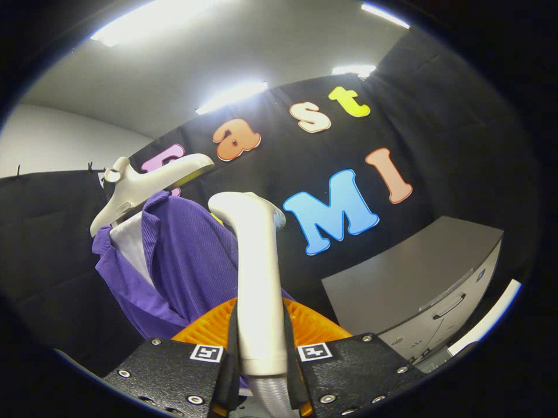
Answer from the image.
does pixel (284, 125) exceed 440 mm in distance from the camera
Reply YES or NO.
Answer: YES
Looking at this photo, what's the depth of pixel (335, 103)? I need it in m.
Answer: 0.854 m
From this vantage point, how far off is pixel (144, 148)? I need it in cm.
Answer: 83.6 cm
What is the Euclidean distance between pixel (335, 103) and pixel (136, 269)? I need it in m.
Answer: 1.149 m
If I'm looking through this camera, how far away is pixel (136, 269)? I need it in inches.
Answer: 10.9 in
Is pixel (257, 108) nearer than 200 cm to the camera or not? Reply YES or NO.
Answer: YES
